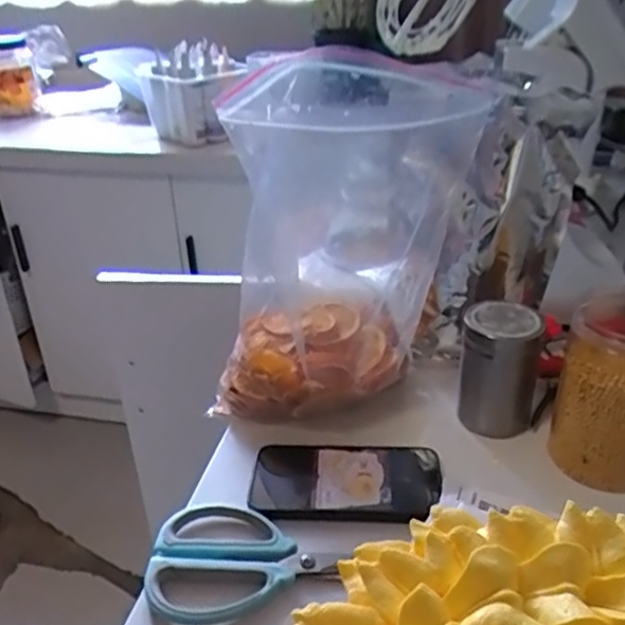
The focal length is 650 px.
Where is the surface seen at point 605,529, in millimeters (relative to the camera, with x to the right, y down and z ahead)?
(77, 57, 170)

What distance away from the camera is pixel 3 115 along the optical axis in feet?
5.457

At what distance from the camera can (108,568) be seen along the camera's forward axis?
144.1 centimetres

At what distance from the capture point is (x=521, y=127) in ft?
1.771

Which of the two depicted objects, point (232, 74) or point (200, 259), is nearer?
point (232, 74)

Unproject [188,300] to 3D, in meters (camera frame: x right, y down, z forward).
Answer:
(-0.279, -0.027, 1.457)

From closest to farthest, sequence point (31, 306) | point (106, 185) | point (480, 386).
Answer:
point (480, 386) < point (106, 185) < point (31, 306)

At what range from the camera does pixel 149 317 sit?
152.2cm

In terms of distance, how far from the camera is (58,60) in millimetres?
1882

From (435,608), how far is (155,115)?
137.8cm

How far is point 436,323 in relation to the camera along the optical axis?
0.628m

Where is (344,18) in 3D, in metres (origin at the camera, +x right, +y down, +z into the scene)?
(0.083, -0.755, 1.668)

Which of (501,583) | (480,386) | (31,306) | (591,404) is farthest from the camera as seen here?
(31,306)

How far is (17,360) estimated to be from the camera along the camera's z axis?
5.508 ft

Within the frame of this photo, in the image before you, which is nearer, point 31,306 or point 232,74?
point 232,74

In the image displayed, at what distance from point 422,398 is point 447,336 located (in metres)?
0.071

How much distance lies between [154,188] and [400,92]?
0.991m

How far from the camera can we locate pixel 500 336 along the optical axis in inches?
20.37

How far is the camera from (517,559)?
16.4 centimetres

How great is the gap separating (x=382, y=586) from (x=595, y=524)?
59mm

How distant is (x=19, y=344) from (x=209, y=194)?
70.1 cm

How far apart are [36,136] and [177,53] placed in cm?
57.7

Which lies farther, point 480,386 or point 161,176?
point 161,176
